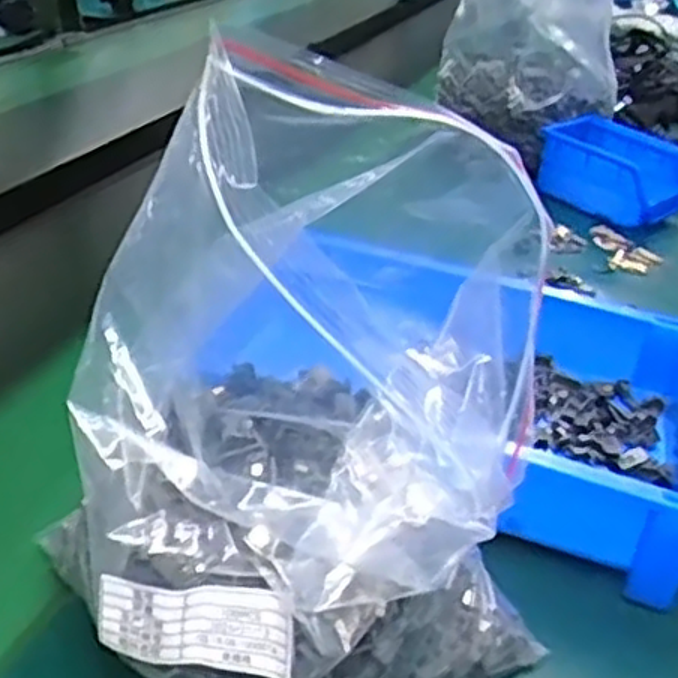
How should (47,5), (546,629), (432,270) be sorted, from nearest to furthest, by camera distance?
(432,270) < (546,629) < (47,5)

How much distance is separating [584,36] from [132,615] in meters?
0.867

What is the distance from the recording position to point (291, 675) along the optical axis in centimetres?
32.8

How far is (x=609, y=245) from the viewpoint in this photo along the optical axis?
90.3cm

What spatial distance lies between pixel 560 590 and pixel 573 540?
27mm

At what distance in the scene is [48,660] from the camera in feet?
1.334

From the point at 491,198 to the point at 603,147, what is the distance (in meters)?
0.676

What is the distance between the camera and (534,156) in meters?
1.044

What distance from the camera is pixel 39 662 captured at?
406 mm

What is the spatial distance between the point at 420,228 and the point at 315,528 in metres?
0.129

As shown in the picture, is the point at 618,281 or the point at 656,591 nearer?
the point at 656,591

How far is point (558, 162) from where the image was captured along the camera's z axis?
0.982 metres

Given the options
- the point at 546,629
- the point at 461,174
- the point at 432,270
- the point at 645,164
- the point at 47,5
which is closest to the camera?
the point at 461,174

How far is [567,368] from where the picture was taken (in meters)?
0.647

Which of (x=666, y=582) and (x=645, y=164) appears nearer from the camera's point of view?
(x=666, y=582)

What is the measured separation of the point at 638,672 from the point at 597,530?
0.070 m

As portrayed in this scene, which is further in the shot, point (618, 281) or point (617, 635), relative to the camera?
point (618, 281)

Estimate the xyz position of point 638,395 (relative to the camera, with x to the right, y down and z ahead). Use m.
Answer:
(0.205, 0.038, 0.628)

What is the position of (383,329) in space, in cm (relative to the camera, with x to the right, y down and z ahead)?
(2.0, -0.5, 41.7)

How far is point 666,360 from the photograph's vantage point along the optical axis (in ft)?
2.051

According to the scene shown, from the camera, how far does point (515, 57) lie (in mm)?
1045

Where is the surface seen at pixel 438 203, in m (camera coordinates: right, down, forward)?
(0.040, -0.055, 0.368)

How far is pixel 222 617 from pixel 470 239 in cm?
17.6
